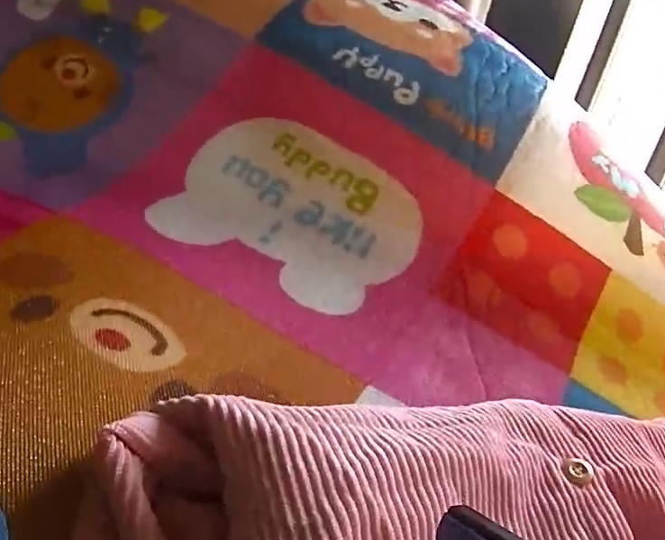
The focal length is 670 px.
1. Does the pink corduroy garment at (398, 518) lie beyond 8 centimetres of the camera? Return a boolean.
True
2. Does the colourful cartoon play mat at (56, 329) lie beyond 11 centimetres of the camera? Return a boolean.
True
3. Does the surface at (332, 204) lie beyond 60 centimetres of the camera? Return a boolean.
False
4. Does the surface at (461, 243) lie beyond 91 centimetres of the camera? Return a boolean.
False
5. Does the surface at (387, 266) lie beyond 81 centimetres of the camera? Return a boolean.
False
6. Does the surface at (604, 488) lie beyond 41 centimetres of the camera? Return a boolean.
False
